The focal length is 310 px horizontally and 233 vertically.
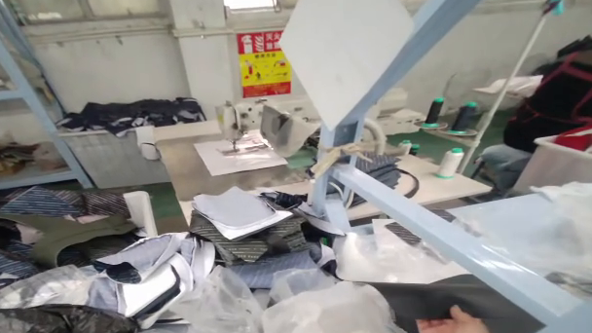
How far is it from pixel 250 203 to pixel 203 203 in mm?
100

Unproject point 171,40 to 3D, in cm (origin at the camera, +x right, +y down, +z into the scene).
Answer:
(-110.3, -137.1, 309.1)

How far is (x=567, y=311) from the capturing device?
0.326m

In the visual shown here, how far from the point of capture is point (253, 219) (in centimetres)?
59.0

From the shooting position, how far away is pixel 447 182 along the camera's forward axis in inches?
49.81

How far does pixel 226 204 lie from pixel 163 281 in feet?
0.811

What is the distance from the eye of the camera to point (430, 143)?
5.622 ft

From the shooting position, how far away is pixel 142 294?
0.458 meters

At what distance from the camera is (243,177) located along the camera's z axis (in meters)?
1.600

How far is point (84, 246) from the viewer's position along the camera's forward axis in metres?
0.870

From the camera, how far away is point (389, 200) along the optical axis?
621 mm

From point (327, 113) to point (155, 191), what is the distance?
286.6 centimetres

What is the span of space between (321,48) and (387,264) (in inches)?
23.17

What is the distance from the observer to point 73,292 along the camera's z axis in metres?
0.514

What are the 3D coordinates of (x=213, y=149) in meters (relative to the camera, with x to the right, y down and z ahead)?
(-0.413, -0.106, 1.598)

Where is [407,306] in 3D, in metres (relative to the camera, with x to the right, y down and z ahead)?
(0.167, 0.270, 0.426)
